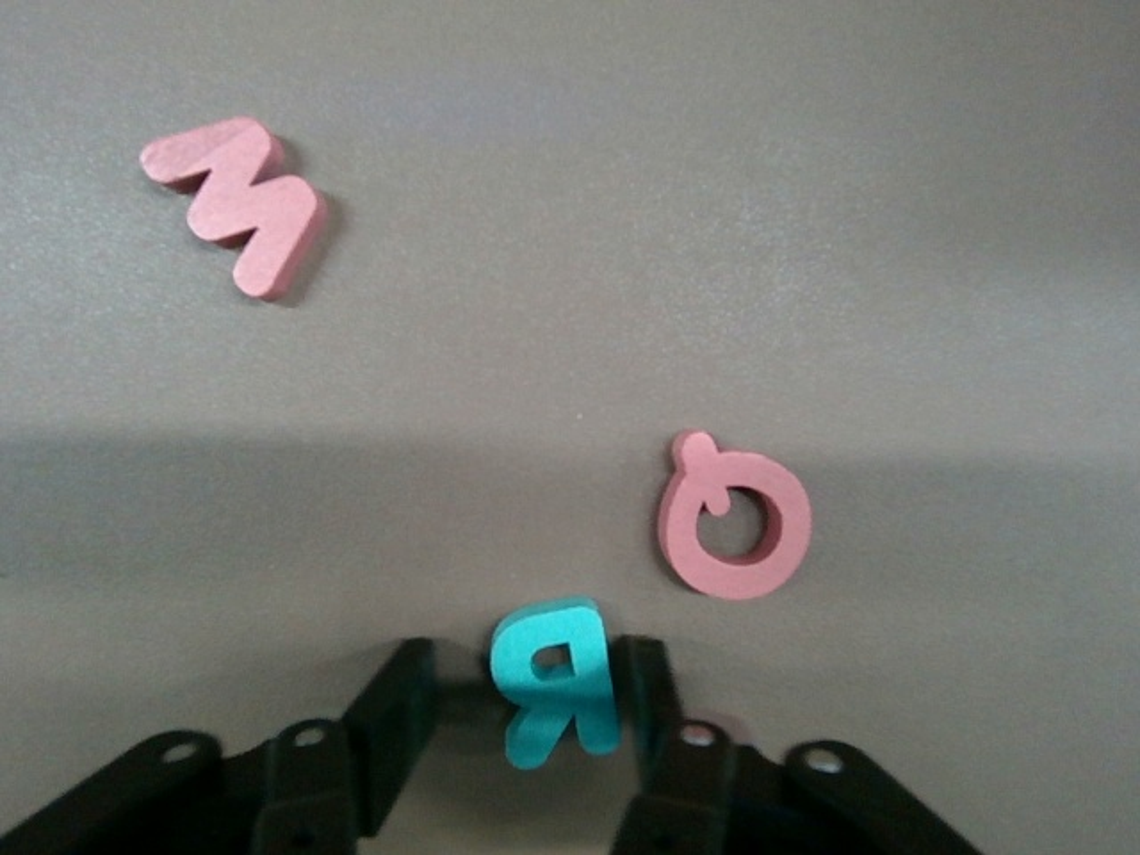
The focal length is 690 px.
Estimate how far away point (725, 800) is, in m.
0.097
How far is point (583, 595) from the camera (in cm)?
15.4
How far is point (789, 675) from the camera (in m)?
0.159
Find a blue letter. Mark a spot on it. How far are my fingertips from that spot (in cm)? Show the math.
Where the fingertips would meet: pixel (532, 696), depth: about 16.4 cm
Blue letter: pixel (556, 695), depth: about 14.8 cm
Forward = object depth - fingertip depth = 14.8 - 16.4 = -1.6 cm
Right of the fingertips: about 0.6 cm
Down from the fingertips: about -0.6 cm
Distance = sqrt(forward^2 + right^2 + down^2) = sqrt((-1.6)^2 + 0.6^2 + (-0.6)^2) = 1.8 cm
